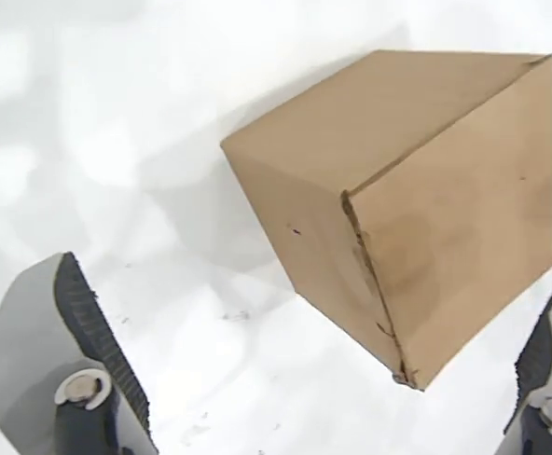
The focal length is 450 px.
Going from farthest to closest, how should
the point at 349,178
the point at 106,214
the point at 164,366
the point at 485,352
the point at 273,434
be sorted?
the point at 485,352
the point at 273,434
the point at 164,366
the point at 106,214
the point at 349,178

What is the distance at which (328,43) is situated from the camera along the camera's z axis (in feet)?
0.593

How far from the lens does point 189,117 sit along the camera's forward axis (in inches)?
6.51

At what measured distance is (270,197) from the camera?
0.510 feet

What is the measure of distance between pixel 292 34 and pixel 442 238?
9.8 cm

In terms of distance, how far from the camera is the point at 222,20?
0.526 feet

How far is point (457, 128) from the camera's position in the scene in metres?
0.115

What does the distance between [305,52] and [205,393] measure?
0.505 ft

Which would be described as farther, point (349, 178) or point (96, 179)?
point (96, 179)

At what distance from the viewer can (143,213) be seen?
0.168 metres

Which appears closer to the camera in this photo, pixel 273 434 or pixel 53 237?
pixel 53 237

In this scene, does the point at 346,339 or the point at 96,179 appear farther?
the point at 346,339

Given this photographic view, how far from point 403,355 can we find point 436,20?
0.497ft

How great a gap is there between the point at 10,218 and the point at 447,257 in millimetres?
137

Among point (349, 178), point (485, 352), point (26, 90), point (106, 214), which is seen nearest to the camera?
point (349, 178)

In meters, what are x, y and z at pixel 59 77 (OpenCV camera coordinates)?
(-0.065, -0.045, 0.144)

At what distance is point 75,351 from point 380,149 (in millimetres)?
84

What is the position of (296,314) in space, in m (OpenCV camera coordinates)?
(0.010, 0.043, 0.217)

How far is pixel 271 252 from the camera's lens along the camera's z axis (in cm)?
19.8

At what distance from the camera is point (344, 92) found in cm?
16.1

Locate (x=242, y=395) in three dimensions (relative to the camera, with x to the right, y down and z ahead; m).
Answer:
(-0.017, 0.084, 0.217)

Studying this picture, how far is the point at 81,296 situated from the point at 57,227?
2.59 inches

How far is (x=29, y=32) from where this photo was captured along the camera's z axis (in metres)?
0.137
